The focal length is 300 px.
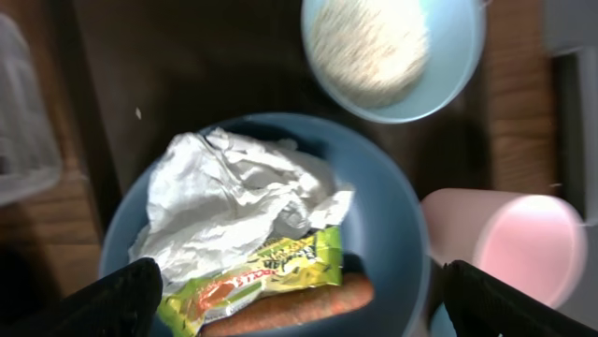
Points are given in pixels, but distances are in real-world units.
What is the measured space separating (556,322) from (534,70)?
0.929 feet

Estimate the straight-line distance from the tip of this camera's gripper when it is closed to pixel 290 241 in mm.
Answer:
105

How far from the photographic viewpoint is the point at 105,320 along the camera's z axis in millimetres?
72

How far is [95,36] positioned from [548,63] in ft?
1.184

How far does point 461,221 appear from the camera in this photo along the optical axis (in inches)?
7.50

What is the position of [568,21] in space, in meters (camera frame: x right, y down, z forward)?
(0.215, -0.119, 0.241)

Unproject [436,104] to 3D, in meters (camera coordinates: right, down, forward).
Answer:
(0.088, -0.042, 0.197)

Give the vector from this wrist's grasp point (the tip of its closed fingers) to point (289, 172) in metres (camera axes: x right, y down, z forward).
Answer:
(-0.006, -0.032, 0.075)

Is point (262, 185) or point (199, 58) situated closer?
point (262, 185)

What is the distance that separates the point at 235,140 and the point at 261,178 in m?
0.025

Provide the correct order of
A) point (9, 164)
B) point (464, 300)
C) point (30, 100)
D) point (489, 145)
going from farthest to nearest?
point (489, 145) > point (30, 100) > point (9, 164) > point (464, 300)

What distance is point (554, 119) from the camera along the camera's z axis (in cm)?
27.6

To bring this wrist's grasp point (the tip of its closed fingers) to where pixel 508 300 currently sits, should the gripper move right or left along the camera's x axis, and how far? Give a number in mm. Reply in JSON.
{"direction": "right", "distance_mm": 49}

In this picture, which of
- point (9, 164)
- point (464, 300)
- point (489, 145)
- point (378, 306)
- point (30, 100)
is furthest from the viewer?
point (489, 145)

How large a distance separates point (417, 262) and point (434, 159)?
0.303 feet

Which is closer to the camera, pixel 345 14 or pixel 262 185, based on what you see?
pixel 262 185

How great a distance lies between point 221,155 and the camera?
0.514 ft

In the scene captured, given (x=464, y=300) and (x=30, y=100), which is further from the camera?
(x=30, y=100)

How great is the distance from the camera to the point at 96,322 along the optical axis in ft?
0.225

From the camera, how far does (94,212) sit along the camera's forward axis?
0.207 meters

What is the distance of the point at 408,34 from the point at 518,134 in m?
0.141

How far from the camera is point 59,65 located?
0.625ft

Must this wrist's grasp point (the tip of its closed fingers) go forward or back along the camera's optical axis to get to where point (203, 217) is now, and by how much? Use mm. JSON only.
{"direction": "forward", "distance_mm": 67}

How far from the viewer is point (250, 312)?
21.4 cm

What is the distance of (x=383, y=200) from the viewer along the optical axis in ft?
0.696

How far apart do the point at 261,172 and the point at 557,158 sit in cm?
28.6

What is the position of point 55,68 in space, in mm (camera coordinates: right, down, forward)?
(-156, -64, 190)
